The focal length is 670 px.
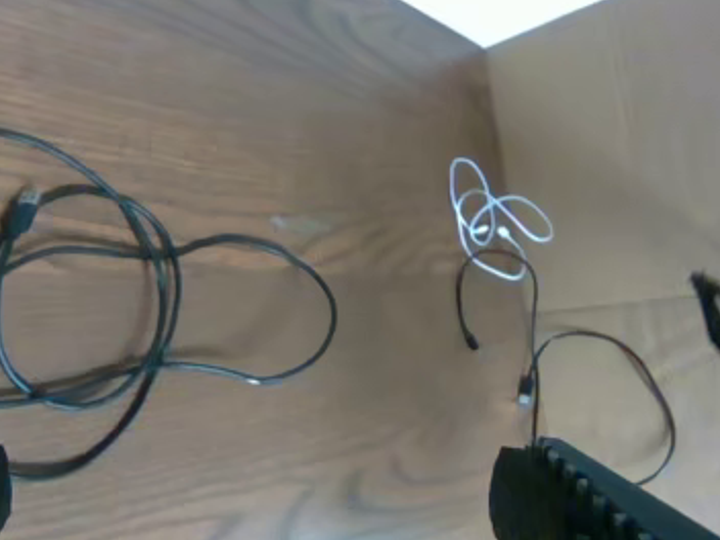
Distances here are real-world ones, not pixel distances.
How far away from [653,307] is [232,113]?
2.064ft

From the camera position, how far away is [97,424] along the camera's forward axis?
1.317 ft

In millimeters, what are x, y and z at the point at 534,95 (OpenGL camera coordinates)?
(249, 256, -1009)

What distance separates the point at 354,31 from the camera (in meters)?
0.743

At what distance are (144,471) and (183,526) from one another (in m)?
0.051

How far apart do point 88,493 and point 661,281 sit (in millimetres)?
764

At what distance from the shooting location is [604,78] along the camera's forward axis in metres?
0.952

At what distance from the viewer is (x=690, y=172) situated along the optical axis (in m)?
0.893

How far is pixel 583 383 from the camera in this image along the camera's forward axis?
971mm

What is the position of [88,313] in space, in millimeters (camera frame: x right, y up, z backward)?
(-174, -29, -407)

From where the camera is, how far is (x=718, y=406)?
87.9 centimetres

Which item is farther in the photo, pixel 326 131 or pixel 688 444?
pixel 688 444

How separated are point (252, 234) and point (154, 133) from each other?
0.121 metres

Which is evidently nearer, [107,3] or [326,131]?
[107,3]

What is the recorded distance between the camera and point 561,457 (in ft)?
0.318

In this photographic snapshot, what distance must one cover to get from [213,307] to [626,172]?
65.4cm

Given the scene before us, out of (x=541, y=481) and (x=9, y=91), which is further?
(x=9, y=91)

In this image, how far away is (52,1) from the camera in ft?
1.364

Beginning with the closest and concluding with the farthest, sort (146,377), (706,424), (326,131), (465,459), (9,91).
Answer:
1. (9,91)
2. (146,377)
3. (326,131)
4. (465,459)
5. (706,424)

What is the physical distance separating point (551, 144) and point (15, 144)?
0.787 m

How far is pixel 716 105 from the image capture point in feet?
2.876

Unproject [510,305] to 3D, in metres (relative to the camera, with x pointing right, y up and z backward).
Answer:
(0.202, -0.048, -0.967)

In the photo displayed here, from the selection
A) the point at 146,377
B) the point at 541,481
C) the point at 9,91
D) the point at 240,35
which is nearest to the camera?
the point at 541,481
